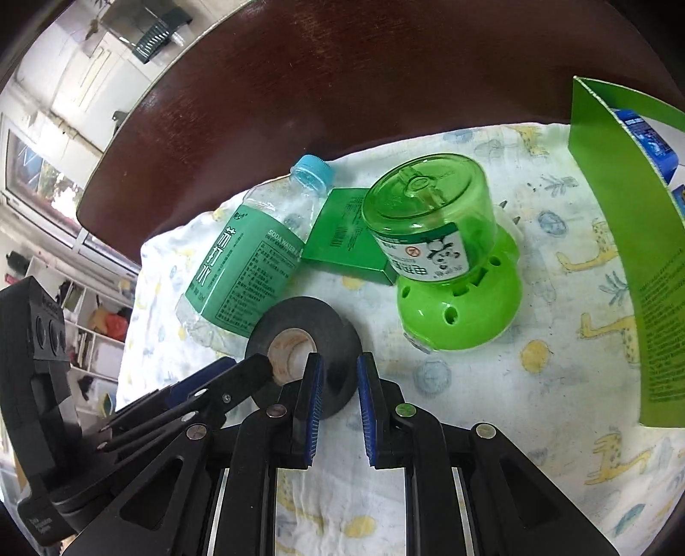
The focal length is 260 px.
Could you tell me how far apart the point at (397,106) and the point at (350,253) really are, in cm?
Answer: About 10.9 centimeters.
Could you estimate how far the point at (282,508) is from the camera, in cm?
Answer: About 12.3 centimeters.
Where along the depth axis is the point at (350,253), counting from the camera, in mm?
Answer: About 152 millimeters.
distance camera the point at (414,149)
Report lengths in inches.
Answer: About 6.6 inches.
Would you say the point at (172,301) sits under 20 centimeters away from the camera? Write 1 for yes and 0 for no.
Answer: 0
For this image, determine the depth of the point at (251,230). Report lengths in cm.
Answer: About 15.1 centimeters.
